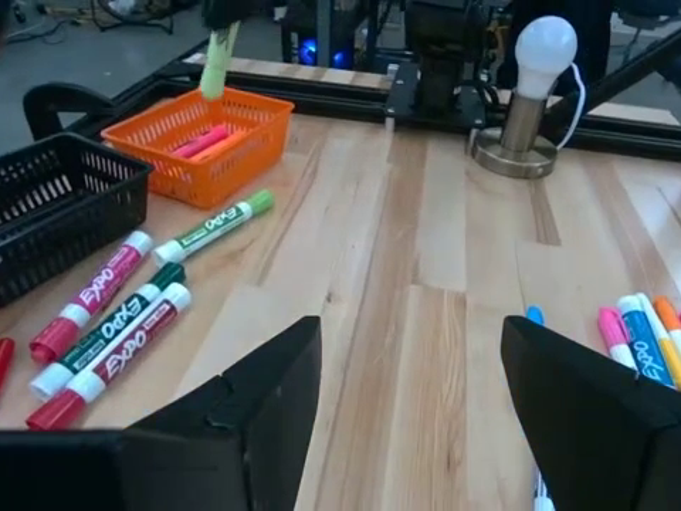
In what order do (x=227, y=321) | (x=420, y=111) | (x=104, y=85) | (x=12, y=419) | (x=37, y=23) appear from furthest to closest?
(x=37, y=23) > (x=104, y=85) > (x=420, y=111) > (x=227, y=321) > (x=12, y=419)

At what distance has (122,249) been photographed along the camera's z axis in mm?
359

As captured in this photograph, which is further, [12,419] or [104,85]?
[104,85]

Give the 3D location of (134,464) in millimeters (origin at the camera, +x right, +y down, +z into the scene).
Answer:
(-16, 17, 38)

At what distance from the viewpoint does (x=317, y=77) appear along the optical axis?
719 millimetres

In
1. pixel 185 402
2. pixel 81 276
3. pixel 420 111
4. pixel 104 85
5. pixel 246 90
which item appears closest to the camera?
pixel 185 402

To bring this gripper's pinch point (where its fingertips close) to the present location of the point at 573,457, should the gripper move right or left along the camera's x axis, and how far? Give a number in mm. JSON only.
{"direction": "right", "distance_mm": 21}

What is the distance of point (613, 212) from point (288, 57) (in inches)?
90.31

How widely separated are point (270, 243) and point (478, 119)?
0.317m

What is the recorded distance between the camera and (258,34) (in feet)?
11.935

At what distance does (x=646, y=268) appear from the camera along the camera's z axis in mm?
379

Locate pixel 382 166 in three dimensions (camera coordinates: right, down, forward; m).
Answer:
(0.047, -0.098, 0.506)

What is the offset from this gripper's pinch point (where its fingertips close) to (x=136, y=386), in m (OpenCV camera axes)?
(-0.141, 0.059, 0.176)

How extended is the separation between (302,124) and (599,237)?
36.9 centimetres

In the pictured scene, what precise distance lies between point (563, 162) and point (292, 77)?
38.5cm

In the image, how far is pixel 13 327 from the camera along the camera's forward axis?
1.046 ft

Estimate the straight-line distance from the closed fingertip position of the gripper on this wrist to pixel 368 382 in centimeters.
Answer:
19.0

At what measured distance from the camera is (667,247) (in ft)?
1.323

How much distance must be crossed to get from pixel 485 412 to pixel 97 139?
480mm

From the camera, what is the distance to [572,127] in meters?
0.520

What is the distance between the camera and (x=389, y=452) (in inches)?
9.94

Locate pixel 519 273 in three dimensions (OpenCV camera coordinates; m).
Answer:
(0.149, 0.015, 0.371)

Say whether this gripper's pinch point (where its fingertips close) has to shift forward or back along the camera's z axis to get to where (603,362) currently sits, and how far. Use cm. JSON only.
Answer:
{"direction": "back", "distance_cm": 3.1}

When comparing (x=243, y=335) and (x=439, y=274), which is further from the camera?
(x=439, y=274)

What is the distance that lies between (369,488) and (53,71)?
12.154 ft

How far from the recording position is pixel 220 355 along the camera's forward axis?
0.304 m
